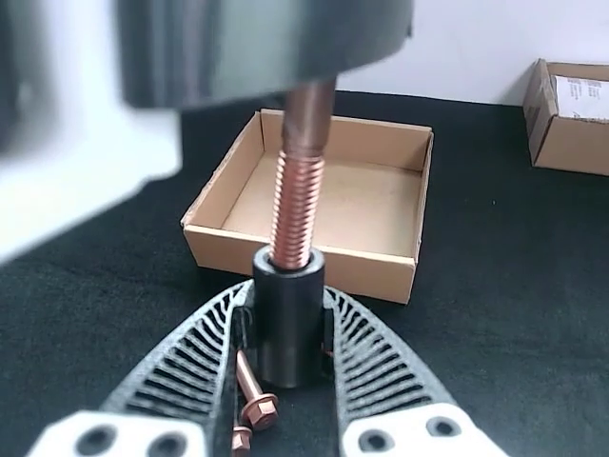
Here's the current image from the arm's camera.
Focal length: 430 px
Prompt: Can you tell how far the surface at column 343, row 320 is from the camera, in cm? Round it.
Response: 11 centimetres

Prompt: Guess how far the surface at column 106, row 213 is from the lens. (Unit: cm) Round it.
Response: 35 centimetres

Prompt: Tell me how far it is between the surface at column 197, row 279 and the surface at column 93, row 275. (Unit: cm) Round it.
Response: 8 centimetres

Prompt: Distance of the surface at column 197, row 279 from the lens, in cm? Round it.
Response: 30 centimetres

